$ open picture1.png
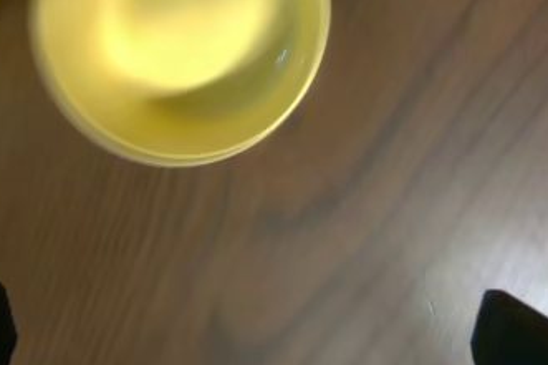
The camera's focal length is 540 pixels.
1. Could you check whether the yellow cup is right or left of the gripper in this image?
Left
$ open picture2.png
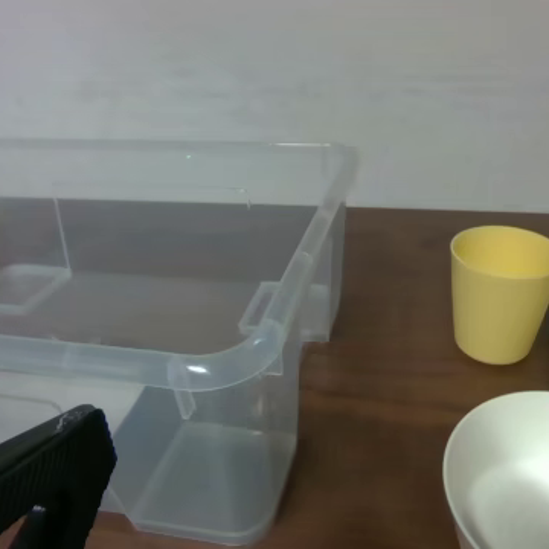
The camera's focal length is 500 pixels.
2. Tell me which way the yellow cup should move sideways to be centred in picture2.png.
Left
